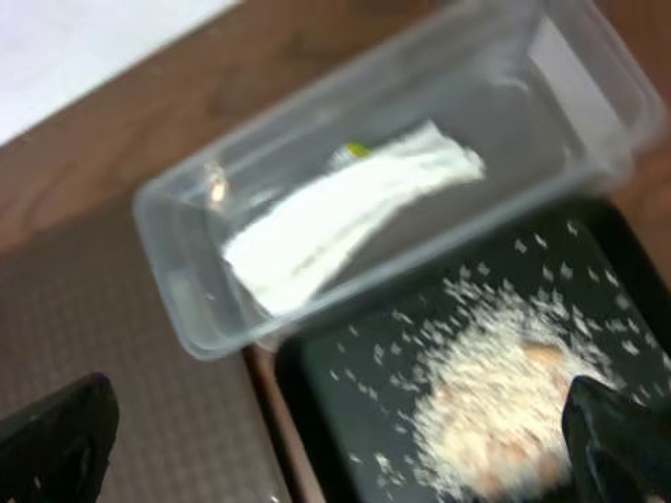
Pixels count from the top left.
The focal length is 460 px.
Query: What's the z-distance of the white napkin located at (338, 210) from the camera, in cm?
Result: 34.4cm
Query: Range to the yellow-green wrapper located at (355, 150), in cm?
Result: 35.0cm
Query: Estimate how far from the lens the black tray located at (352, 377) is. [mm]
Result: 366mm
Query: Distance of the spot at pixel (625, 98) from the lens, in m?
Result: 0.260m
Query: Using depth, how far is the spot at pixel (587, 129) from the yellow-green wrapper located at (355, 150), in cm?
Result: 16.6cm
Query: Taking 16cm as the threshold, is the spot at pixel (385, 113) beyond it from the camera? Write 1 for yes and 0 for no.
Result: 1
